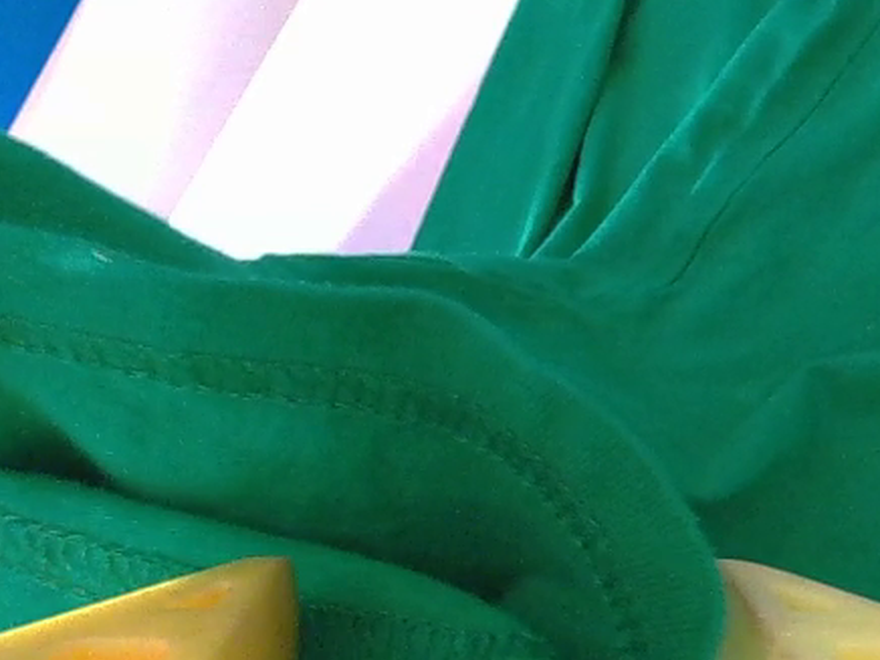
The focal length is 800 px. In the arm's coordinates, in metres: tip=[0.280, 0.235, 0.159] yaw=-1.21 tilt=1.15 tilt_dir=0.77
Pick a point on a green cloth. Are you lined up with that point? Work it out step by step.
Green cloth: at (767, 283)
Spot straight below the gripper: (500, 596)
Offset right in the image ≈ -0.010 m (measured parallel to the ground, though from here the point appears right of the landing spot)
Offset up in the image ≈ 0.113 m
Image right, in the arm's axes = (cos(yaw), sin(yaw)) = (cos(-1.21), sin(-1.21)) = (0.353, -0.936)
Image up, in the arm's axes = (-sin(yaw), cos(yaw)) = (0.936, 0.353)
Move = offset right · image right + offset up · image up = -0.010 · (0.353, -0.936) + 0.113 · (0.936, 0.353) = (0.102, 0.049) m
Goal = tip + move = (0.280, 0.235) + (0.102, 0.049) = (0.382, 0.284) m
Distance to move = √(0.102² + 0.049²) = 0.113 m
Lined up (within 0.02 m)? 0.113 ≥ 0.02, so no
